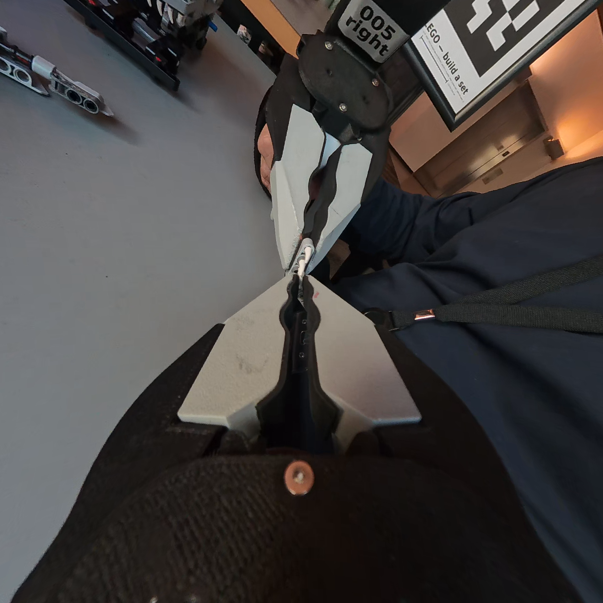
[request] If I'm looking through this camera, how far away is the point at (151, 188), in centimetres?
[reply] About 17.4cm
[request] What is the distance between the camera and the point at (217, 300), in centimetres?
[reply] About 16.8cm
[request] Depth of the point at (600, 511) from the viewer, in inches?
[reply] About 4.9in
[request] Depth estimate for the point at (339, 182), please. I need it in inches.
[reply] About 6.5in
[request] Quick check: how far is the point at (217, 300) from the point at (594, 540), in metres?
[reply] About 0.236m
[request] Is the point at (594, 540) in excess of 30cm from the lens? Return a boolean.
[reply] False
